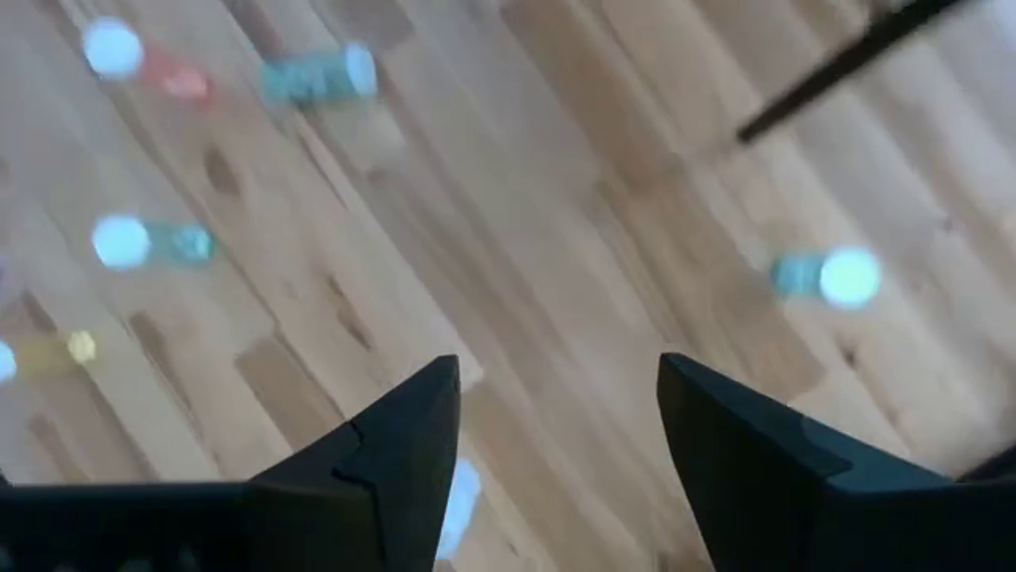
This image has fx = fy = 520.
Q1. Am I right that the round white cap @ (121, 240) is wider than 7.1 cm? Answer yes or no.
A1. No

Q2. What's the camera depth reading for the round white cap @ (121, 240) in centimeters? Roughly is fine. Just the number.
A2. 27

